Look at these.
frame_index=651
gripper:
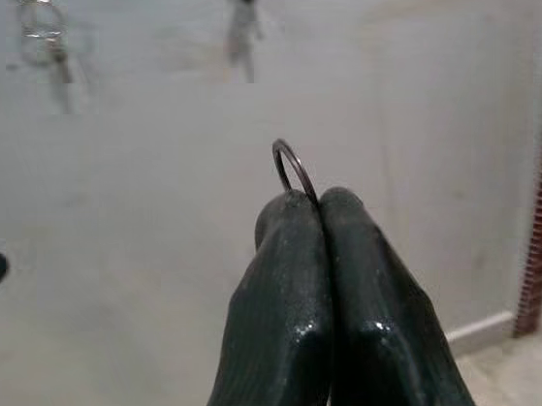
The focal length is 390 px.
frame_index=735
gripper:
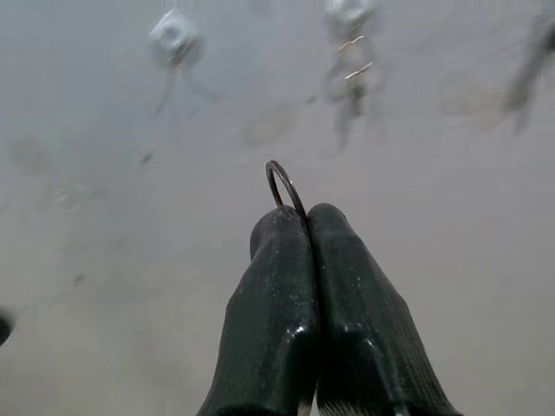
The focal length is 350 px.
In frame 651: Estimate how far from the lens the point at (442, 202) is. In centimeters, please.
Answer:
77.5 cm
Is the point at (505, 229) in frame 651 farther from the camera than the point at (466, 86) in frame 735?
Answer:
yes
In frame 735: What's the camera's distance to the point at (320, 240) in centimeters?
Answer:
7.8 cm
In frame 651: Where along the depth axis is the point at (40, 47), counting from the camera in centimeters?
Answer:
48.7 cm
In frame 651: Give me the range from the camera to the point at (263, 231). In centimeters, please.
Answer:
8.3 cm
